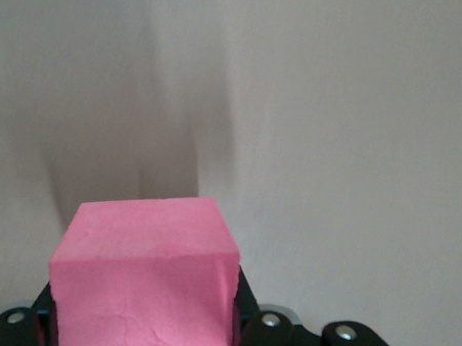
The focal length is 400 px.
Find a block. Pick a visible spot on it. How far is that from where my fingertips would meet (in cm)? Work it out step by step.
Where the fingertips would meet: at (151, 295), depth: about 16.4 cm
Block: at (144, 269), depth: about 12.1 cm
Forward = object depth - fingertip depth = 12.1 - 16.4 = -4.3 cm
Right of the fingertips: about 0.1 cm
Down from the fingertips: about -2.4 cm
Distance = sqrt(forward^2 + right^2 + down^2) = sqrt((-4.3)^2 + 0.1^2 + (-2.4)^2) = 4.9 cm
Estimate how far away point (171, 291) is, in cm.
12.3
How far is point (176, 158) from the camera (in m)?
0.20
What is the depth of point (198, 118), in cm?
19.7
